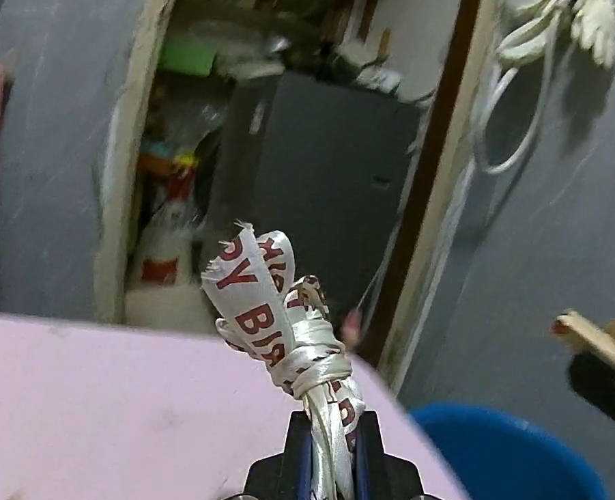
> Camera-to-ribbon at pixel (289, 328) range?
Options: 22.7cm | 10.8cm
10.8cm
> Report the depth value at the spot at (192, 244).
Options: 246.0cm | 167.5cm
167.5cm
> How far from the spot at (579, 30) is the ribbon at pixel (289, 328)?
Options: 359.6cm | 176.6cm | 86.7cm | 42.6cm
86.7cm
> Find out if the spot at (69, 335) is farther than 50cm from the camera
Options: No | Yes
No
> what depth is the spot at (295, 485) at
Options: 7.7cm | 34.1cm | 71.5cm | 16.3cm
7.7cm
